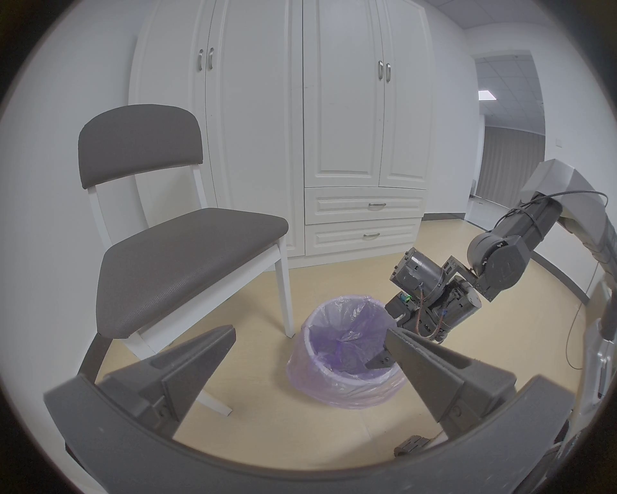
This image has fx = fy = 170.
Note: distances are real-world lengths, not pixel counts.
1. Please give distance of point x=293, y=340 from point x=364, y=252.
675 millimeters.
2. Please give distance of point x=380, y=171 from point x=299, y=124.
455 millimeters.
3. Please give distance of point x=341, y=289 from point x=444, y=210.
1925 millimeters.
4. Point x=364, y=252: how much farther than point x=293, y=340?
446 millimeters.
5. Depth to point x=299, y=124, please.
599 millimeters.
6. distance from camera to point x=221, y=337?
76 millimeters.
